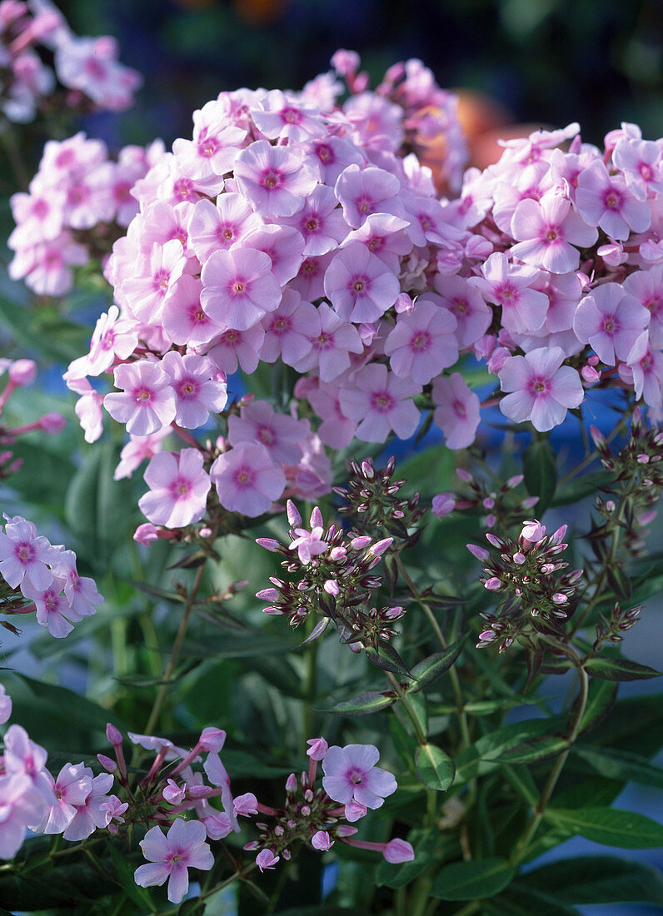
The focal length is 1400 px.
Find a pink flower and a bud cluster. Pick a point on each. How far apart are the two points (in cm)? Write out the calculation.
Pink flower: pixel (550, 234), depth ≈ 44.9 cm
Bud cluster: pixel (329, 806), depth ≈ 43.1 cm
Gap in the image plane ≈ 19.2 cm
Depth gap = 44.9 - 43.1 = 1.8 cm
Total distance = √(gap in the image plane² + depth gap²) = √(19.2² + 1.8²) = 19.3 cm
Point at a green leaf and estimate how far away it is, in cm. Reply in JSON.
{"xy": [472, 879], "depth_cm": 47.5}
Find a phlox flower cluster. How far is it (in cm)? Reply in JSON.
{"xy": [283, 287], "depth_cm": 44.5}
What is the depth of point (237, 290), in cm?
43.3
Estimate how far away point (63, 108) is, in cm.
70.2
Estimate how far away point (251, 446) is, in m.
0.45
